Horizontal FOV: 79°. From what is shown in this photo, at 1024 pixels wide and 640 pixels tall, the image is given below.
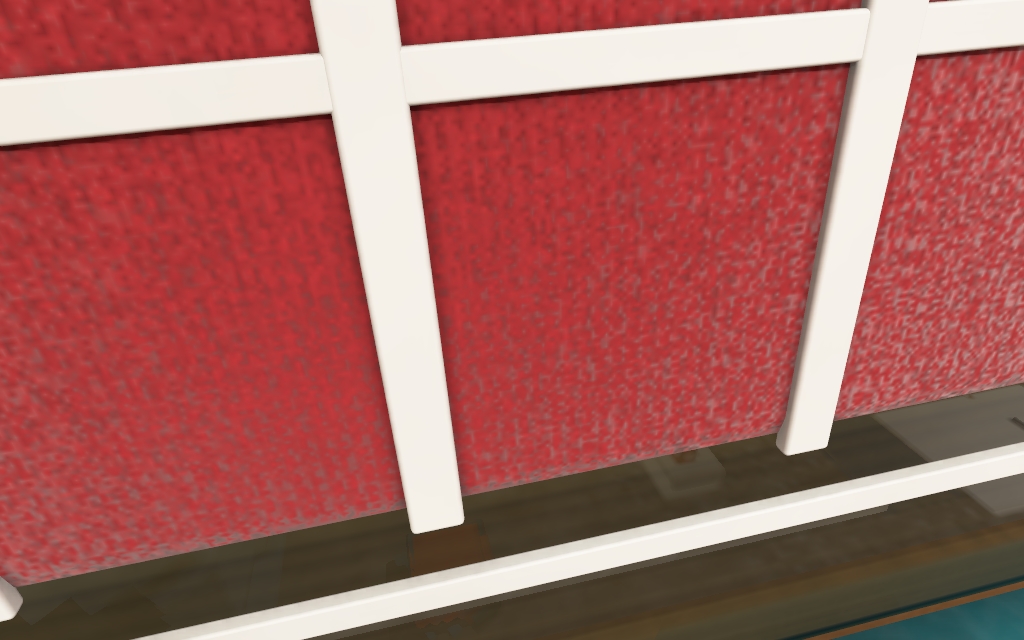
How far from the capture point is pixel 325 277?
0.830ft

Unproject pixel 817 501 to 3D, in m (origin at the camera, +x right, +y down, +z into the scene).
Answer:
(0.187, 0.111, 0.380)

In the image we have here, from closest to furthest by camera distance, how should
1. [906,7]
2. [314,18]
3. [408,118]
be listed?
1. [314,18]
2. [408,118]
3. [906,7]

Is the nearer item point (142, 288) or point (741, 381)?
point (142, 288)

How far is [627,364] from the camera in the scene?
0.307m

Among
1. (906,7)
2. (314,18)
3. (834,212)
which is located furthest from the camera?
(834,212)

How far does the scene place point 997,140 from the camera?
0.965 ft

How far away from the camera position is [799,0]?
0.244 meters

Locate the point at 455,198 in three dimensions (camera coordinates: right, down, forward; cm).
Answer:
(-2.3, -4.9, 25.0)

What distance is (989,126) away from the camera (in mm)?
289

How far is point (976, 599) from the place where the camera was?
695 mm

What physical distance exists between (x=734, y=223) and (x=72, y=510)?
0.324 metres

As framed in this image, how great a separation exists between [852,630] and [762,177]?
61.3 cm

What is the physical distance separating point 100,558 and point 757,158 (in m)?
0.352

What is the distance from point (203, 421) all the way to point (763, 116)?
0.274 m

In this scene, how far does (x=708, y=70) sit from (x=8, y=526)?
35.4 cm

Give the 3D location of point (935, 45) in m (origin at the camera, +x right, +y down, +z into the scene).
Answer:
(0.177, -0.115, 0.260)

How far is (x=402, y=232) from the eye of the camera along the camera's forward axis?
0.245 metres

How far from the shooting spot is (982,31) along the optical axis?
0.857ft

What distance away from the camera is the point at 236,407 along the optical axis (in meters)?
0.271

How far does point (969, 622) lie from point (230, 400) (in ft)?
2.605

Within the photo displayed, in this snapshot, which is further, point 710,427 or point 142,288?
point 710,427

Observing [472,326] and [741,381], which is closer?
[472,326]
